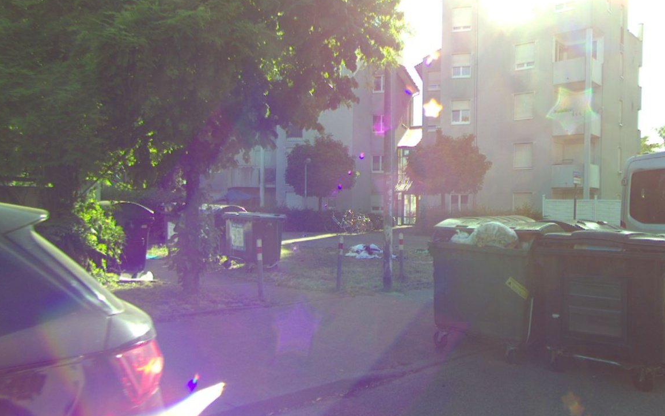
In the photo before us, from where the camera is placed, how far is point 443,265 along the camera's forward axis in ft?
21.2

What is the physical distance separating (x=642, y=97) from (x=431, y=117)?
1311 cm

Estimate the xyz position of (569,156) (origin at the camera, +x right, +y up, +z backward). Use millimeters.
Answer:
(13428, 2789, -32984)

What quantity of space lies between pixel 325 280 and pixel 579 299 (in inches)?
251

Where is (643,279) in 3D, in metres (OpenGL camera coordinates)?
(2.70, -0.59, -5.05)

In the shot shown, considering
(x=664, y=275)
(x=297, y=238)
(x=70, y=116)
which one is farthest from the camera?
(x=297, y=238)

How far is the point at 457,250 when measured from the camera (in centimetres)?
636

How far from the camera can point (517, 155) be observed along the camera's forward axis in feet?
108

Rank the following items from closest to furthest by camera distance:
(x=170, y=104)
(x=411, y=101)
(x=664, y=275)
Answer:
(x=664, y=275)
(x=170, y=104)
(x=411, y=101)

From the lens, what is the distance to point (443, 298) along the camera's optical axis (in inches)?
256

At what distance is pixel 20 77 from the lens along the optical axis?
7117 millimetres

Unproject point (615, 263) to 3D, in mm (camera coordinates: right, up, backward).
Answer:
(2539, -484, -5227)

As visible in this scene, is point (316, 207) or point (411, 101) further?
point (411, 101)

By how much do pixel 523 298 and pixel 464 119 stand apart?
1185 inches

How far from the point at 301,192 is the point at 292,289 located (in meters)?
21.0

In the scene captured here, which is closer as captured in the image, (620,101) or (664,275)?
(664,275)

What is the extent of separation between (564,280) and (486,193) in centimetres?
2935

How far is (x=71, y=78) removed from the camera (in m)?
7.09

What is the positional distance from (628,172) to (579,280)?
15.9ft

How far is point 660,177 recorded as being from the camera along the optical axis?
29.8 feet

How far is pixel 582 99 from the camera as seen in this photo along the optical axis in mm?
32551

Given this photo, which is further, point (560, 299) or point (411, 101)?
point (411, 101)

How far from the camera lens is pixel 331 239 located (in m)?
22.2
